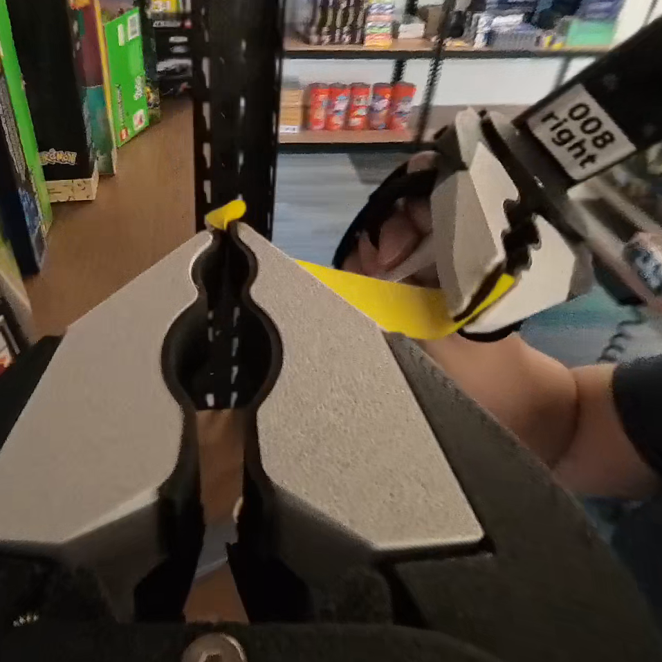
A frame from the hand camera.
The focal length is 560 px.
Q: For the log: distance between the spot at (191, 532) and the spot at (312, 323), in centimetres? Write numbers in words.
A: thirty-one centimetres
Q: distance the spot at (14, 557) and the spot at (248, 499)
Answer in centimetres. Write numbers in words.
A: three centimetres
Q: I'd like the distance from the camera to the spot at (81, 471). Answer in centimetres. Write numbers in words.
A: seven centimetres
